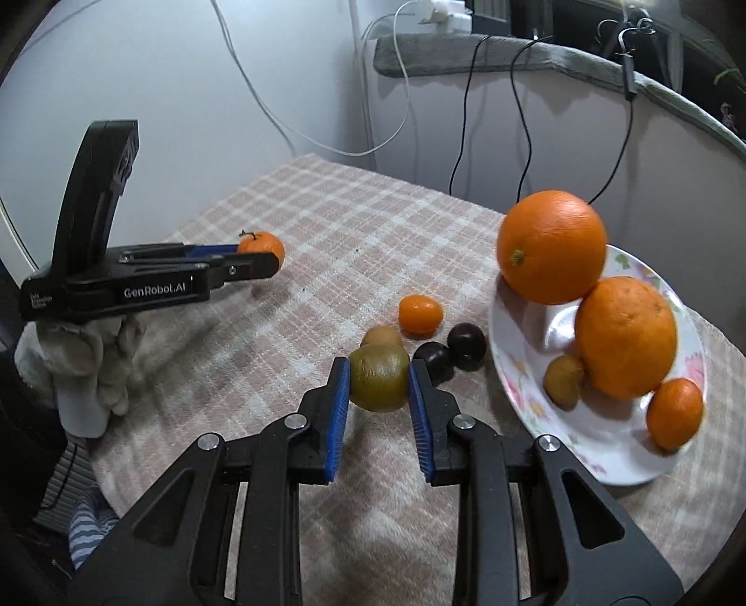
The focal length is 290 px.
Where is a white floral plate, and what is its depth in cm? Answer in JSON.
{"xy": [604, 432], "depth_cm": 10.9}
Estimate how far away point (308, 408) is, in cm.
8.7
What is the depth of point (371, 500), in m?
0.115
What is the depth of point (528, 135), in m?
0.314
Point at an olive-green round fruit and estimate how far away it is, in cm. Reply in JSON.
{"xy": [379, 367], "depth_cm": 11.9}
